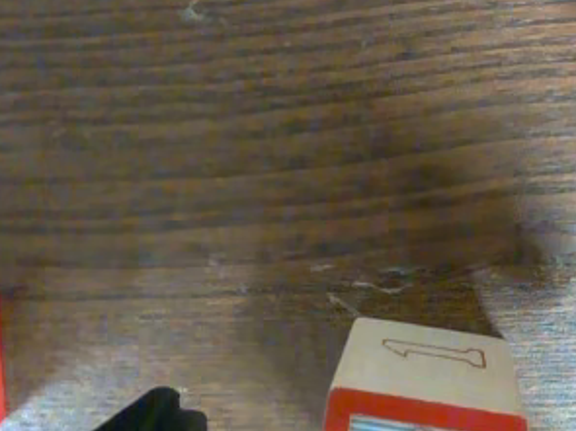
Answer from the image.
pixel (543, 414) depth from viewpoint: 0.122 m.
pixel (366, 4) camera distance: 0.119 m.
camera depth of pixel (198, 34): 0.127 m.
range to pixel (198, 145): 0.131 m.
